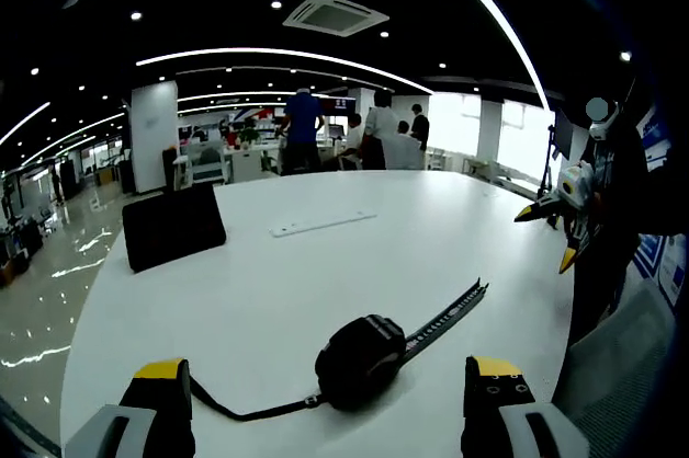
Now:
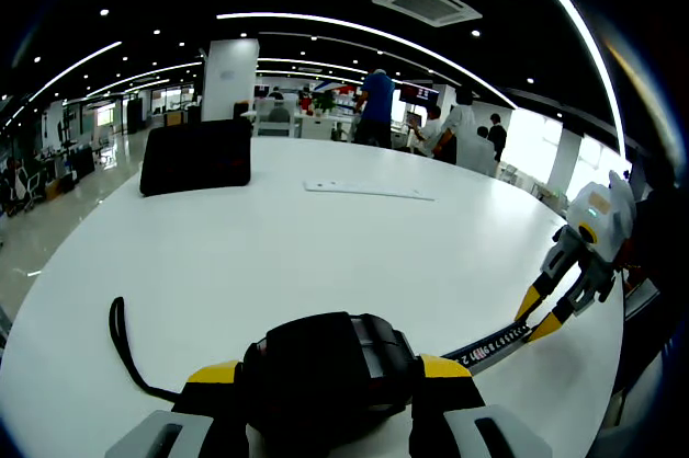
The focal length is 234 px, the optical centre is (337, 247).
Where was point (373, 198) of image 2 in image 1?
[330, 229]
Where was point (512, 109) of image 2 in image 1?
[429, 94]
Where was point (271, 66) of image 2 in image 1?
[190, 104]
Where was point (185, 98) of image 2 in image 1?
[113, 152]
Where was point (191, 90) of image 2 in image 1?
[117, 143]
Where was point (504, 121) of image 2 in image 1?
[424, 108]
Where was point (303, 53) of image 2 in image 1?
[219, 86]
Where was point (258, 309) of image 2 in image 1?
[292, 338]
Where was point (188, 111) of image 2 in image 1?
[119, 166]
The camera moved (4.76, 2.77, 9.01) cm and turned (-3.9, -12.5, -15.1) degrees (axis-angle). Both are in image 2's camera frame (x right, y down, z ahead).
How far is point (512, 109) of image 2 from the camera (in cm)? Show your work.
In image 1: (429, 94)
Lens distortion: too large to triangulate
Depth ~ 403.8 cm
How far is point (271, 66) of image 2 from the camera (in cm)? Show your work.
In image 1: (190, 104)
Lens distortion: too large to triangulate
Depth ~ 489.5 cm
